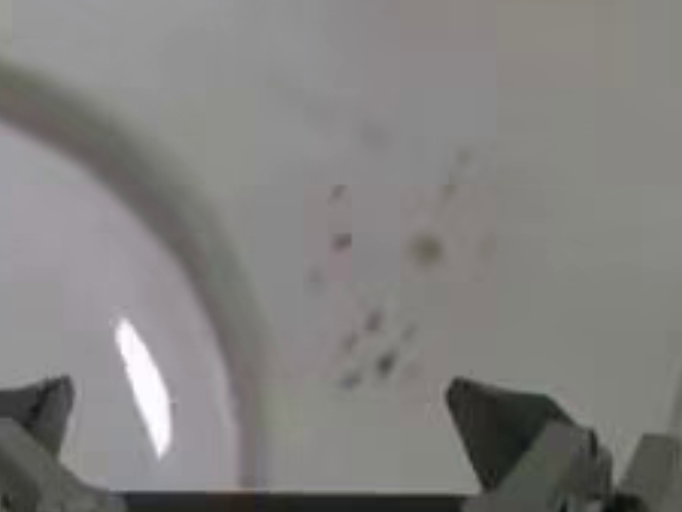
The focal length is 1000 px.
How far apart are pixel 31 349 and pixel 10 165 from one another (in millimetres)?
79

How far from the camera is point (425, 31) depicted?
1.479ft

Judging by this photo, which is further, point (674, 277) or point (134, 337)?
point (674, 277)

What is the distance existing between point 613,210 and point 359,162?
13.0 centimetres

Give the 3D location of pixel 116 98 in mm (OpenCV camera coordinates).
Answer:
(-96, -67, 410)

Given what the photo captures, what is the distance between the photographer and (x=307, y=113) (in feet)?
1.435

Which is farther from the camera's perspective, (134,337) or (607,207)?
(607,207)

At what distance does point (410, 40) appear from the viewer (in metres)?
0.449

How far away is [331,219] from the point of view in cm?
44.7

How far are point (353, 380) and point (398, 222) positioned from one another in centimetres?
7.4

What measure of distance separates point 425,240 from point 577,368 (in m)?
0.099

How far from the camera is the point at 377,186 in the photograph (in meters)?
0.452

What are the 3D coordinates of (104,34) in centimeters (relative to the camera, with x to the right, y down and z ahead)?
(-10.0, -9.3, 40.5)

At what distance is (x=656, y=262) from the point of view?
1.645 ft

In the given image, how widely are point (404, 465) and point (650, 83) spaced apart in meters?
0.215

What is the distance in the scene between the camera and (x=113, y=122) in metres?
0.411

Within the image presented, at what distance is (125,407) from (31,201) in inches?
3.84

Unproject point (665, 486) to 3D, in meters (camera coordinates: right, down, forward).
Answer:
(0.051, 0.036, 0.171)

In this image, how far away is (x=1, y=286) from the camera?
1.317 feet

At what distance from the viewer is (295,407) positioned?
45.2 cm
